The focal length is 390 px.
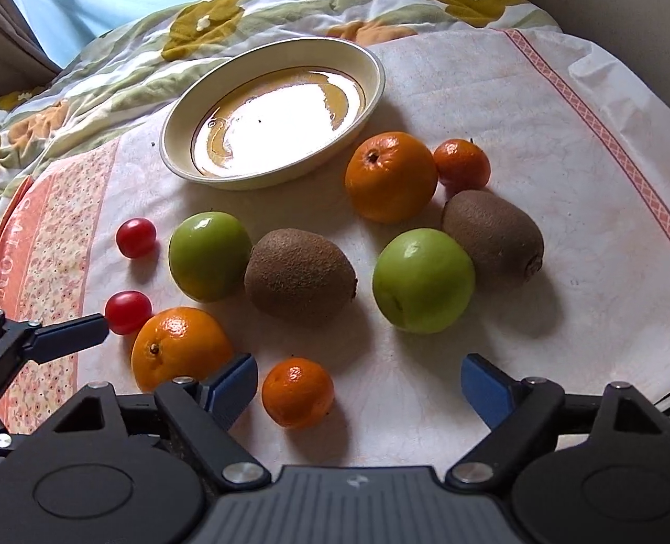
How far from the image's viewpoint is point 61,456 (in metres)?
0.051

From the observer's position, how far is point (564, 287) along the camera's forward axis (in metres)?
0.209

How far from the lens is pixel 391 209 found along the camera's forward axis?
232mm

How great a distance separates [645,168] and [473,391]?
262 mm

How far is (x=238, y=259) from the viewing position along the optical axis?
0.764 feet

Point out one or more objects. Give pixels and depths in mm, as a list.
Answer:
- cloth [586, 165]: 247 mm
- plate [274, 113]: 334 mm
- apple [210, 256]: 226 mm
- orange [390, 175]: 222 mm
- quilt [89, 64]: 1004 mm
- kiwi [298, 273]: 211 mm

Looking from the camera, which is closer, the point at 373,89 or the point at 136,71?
the point at 373,89

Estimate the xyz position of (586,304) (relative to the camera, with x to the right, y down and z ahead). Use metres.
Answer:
(0.152, 0.020, 0.200)

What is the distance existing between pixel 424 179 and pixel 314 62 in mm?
215

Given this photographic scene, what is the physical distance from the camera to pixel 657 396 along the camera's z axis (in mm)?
157

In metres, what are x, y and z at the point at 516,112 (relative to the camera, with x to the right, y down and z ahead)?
(0.153, -0.136, 0.287)

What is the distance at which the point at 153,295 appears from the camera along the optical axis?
0.887 feet

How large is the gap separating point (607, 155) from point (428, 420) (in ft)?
0.810

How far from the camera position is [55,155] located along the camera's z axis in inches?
31.01

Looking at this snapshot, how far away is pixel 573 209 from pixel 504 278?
0.094 metres

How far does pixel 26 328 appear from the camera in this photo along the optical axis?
0.152 metres

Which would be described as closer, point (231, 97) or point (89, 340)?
point (89, 340)

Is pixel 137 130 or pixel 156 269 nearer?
pixel 156 269
